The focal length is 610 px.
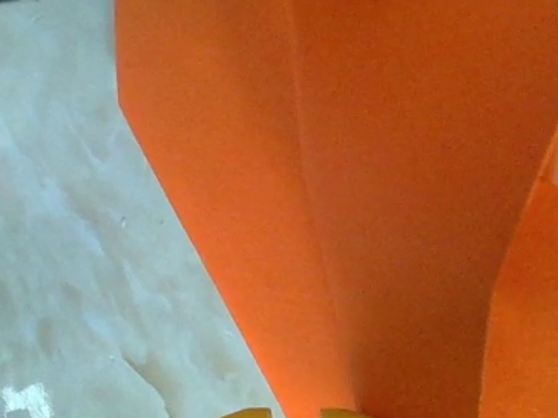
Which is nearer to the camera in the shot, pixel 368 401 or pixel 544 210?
pixel 544 210

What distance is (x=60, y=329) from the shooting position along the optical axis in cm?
18.8

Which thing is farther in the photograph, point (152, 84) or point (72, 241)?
point (72, 241)

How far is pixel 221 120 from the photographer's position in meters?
0.116

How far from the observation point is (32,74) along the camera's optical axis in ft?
0.563

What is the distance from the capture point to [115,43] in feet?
0.457

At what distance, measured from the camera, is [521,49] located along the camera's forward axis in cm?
7.2

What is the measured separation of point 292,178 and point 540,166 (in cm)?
4.4

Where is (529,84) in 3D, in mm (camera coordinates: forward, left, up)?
(72, -31, 15)

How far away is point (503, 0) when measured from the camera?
0.072m

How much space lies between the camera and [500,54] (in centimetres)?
7.4

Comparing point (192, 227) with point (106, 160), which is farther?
point (106, 160)

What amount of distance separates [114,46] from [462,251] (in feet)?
0.316

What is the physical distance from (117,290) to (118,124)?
0.144 feet

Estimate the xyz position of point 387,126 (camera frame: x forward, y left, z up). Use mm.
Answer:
(86, -15, 12)

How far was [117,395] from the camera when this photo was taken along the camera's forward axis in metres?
0.169

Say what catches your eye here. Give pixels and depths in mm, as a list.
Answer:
- orange paper (419, 144): 83 mm

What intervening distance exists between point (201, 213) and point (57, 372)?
0.337 ft
